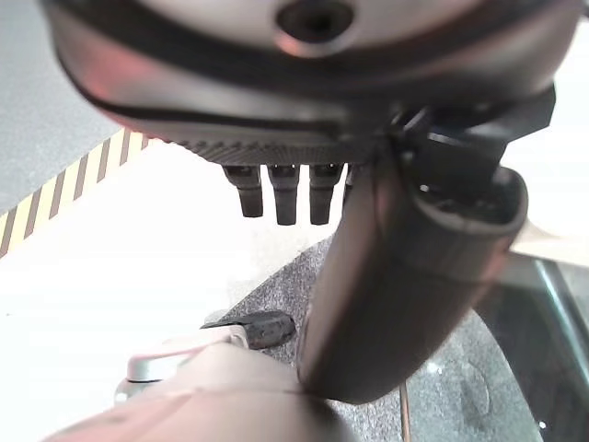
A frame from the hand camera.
Assess if the point at (163, 43) is at a larger distance from the camera than the point at (29, 190). Answer yes or no. Answer: no
Assess if the point at (442, 209) is at a larger distance from the camera than the point at (334, 416). Answer yes or no. Answer: no
Assess if the point at (480, 159) is at a larger distance from the camera than the point at (495, 362). Answer yes or no. Answer: no
Judging from the image, how far is the point at (495, 362) from the point at (480, 159)? Answer: 0.747 meters
Camera distance of the point at (72, 219)? Answer: 0.661 meters
